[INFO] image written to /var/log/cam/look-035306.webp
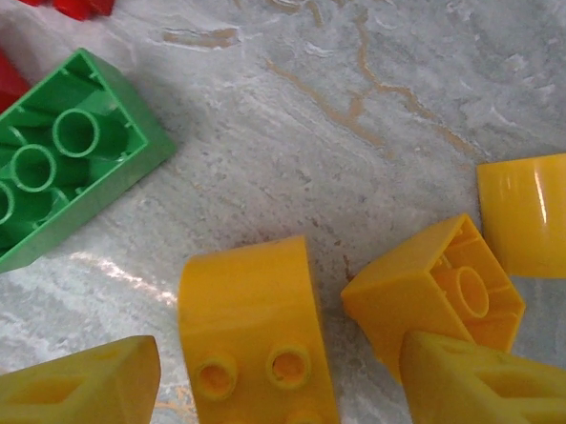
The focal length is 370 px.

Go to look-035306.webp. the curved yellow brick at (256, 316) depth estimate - 0.080 m.
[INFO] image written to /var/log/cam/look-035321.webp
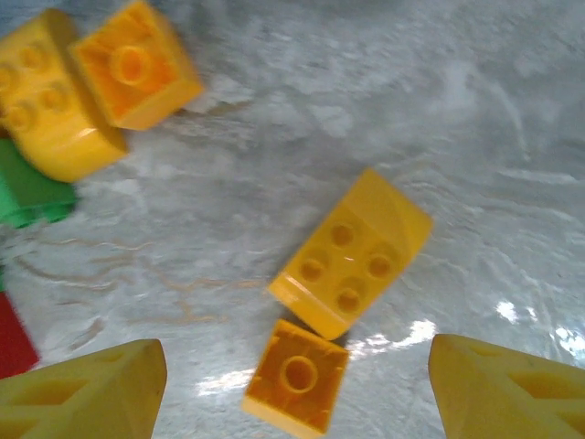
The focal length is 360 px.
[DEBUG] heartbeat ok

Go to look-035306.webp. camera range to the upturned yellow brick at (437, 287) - 0.084 m.
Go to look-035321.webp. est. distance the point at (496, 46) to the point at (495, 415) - 0.119 m.
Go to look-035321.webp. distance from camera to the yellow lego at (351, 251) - 0.123 m.
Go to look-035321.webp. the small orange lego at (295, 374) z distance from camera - 0.135 m.
